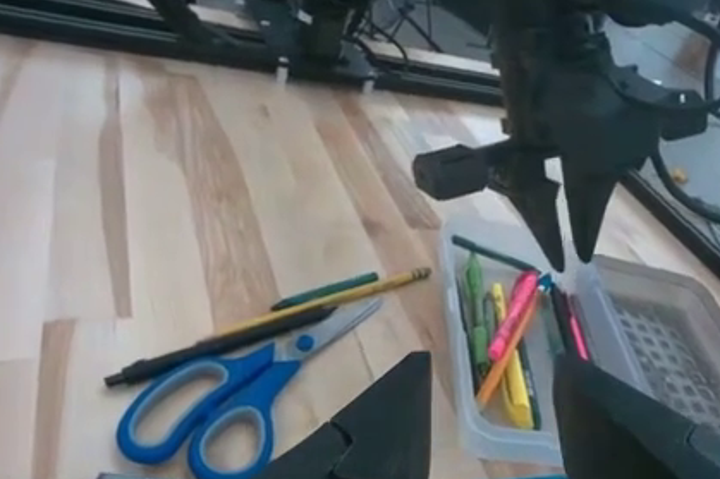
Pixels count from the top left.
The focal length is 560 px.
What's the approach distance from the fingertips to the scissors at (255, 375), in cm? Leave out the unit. 18.2
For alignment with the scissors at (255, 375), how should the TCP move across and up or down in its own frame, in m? left: 0.117, down: 0.108
